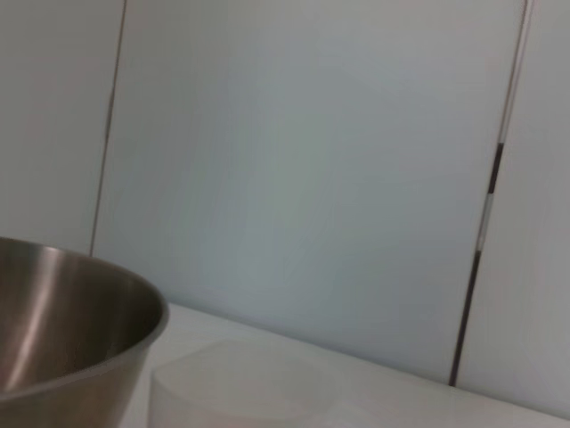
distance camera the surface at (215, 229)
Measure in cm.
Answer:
56 centimetres
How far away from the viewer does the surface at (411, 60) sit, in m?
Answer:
0.47 metres
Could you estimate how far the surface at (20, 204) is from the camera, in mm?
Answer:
617 millimetres
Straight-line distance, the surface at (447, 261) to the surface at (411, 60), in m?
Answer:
0.18 metres
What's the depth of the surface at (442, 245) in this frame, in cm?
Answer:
47 centimetres
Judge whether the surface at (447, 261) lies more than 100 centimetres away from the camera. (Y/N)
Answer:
N
